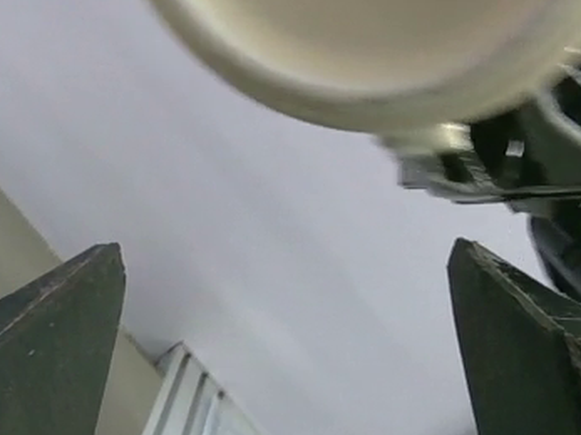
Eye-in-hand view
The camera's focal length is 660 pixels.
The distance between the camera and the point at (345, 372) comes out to 74.4 centimeters.
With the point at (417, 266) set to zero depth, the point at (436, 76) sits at -60.8 centimeters.
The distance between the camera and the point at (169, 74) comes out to 65.2 centimeters.
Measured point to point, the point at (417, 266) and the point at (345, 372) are 14.7 centimeters apart.
